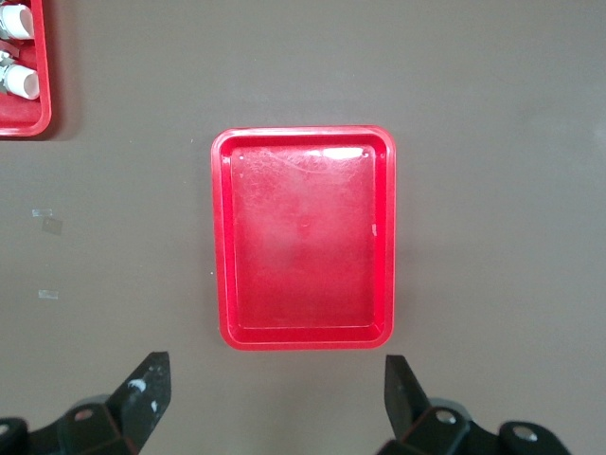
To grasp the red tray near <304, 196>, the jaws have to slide right.
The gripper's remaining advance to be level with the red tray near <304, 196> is 41 cm.
